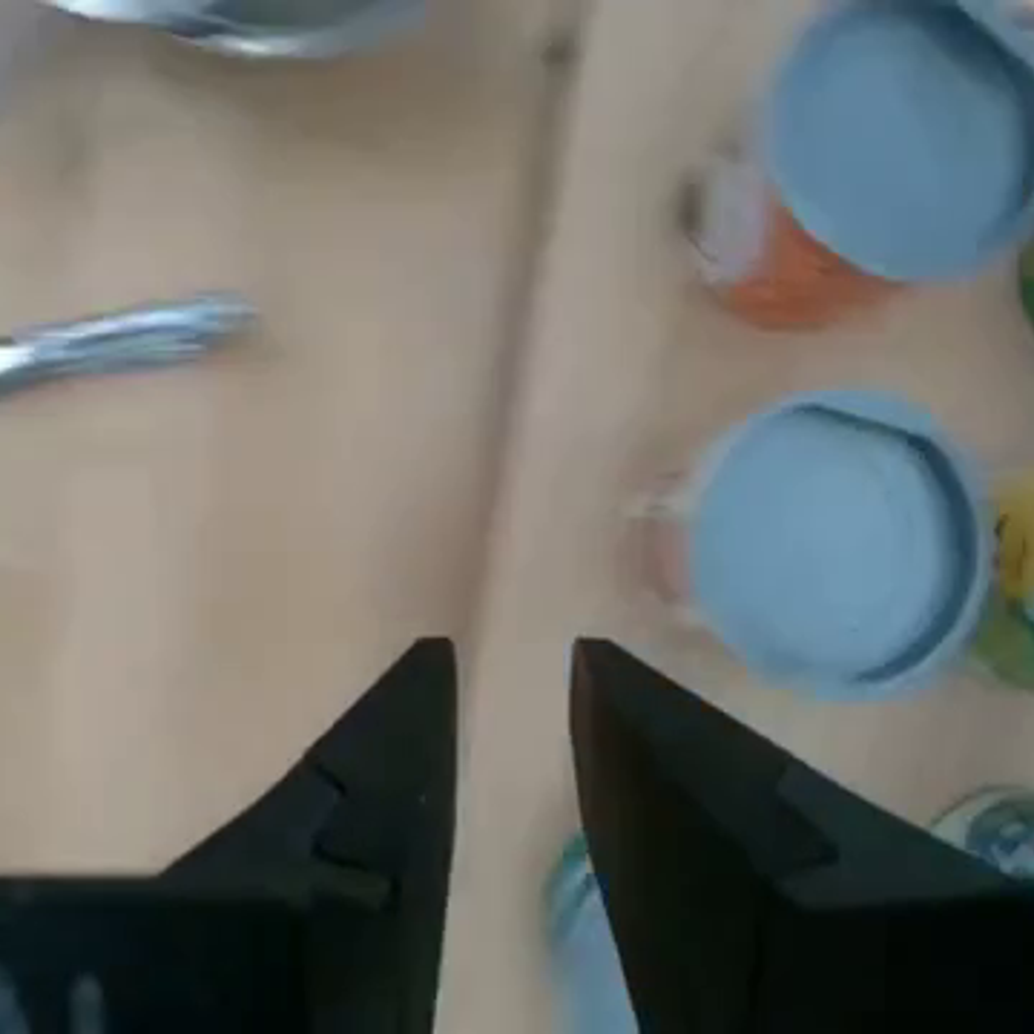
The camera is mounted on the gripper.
If you stood in front of the camera facing into its lens, which hand would be on the side of the lid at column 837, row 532: right or left? left
For the lid to be kept by the crop, which half of the frame should be trimmed off, left or right? left
